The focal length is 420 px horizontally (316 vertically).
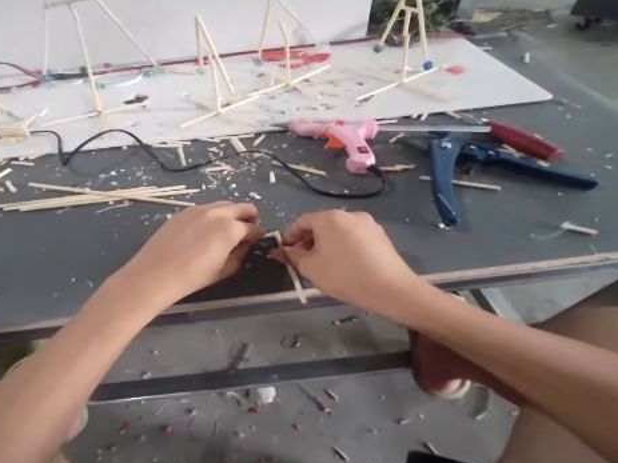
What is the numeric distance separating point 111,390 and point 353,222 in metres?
0.686

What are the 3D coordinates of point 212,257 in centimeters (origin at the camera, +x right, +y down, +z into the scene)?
(-7.3, 2.5, 31.5)

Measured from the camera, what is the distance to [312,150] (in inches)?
19.94

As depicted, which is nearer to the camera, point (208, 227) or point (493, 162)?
point (208, 227)

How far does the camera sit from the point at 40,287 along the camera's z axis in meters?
0.355

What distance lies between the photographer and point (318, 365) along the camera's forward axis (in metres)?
0.845

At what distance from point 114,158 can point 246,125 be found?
0.177m

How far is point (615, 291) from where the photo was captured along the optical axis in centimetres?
66.1

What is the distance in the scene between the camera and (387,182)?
0.467m

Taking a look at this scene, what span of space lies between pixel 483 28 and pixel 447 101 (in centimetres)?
29.7

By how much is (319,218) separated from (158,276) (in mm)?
132

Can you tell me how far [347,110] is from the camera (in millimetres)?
564

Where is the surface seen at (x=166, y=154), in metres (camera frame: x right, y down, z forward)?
(-0.177, -0.126, 0.492)

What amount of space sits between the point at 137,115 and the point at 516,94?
0.514 m

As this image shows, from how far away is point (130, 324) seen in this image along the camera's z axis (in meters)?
0.288

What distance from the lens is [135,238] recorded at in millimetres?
400

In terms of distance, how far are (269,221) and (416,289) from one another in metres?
0.173

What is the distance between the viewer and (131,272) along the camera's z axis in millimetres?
300

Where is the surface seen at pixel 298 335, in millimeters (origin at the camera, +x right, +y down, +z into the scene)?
(-39, 334, 1111)
